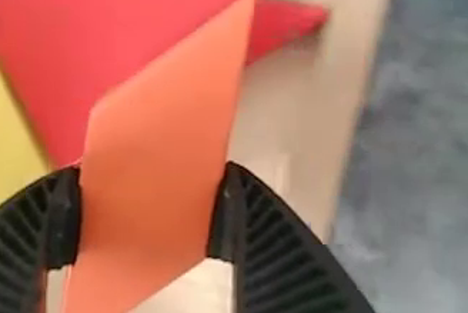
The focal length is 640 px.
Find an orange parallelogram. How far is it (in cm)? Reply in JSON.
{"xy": [149, 170], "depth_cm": 11.5}
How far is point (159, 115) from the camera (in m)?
0.114
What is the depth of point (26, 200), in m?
0.111
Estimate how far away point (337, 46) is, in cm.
13.2
